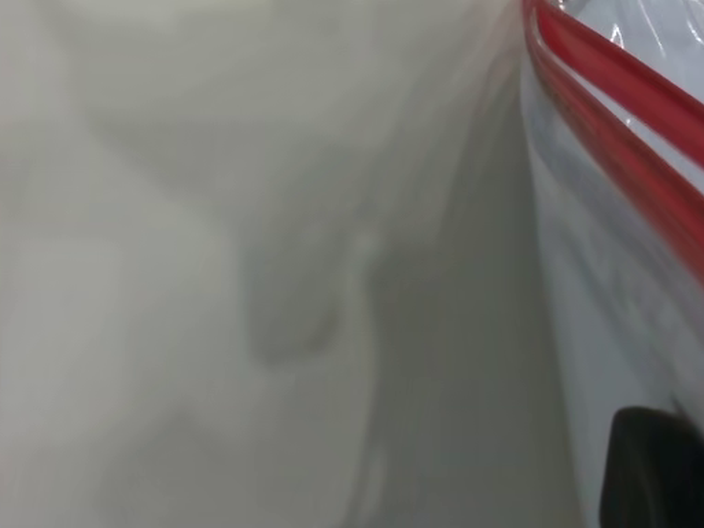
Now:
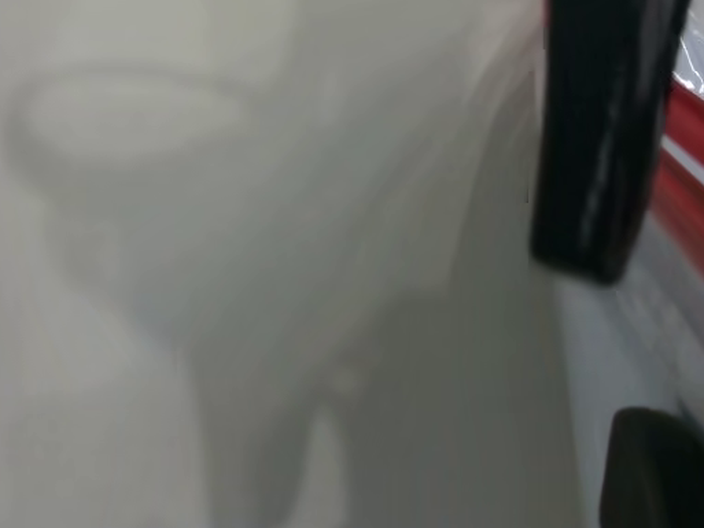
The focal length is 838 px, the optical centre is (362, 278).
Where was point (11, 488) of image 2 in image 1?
[36, 372]
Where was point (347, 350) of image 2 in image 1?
[375, 267]
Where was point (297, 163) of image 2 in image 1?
[328, 87]
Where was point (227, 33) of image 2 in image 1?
out of view
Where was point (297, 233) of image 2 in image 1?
[327, 153]
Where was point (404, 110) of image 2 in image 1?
[434, 46]
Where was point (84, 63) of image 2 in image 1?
out of view
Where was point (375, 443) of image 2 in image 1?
[401, 358]
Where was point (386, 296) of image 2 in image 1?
[414, 220]
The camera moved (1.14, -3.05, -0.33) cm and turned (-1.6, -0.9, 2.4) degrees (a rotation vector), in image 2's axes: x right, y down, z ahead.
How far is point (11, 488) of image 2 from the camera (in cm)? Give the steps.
Match in image 1: (36, 372)
Lens distortion: small
With the camera's turn undone = (36, 372) rotated by (1.6, 0.9, -2.4) degrees = (56, 361)
Shift in y = 361 - 488 = -127 px
Pixels from centre = 361 - 278 = 83 px
Depth = (focal length * move down - pixels from centre * move ahead) / shift = (838 * (-3.05) - 83 * (-0.33)) / (-127) = (-2555.9 - (-27.39)) / (-127) = -2528.51 / (-127) = 19.9 cm
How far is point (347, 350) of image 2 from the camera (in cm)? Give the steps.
Match in image 1: (375, 267)
Lens distortion: small
With the camera's turn undone = (375, 267) rotated by (1.6, 0.9, -2.4) degrees = (387, 243)
Shift in y = 243 - 350 = -107 px
Pixels from centre = 243 - 278 = -35 px
Depth = (focal length * move down - pixels from centre * move ahead) / shift = (838 * (-3.05) - (-35) * (-0.33)) / (-107) = (-2555.9 - 11.55) / (-107) = -2567.45 / (-107) = 24.0 cm
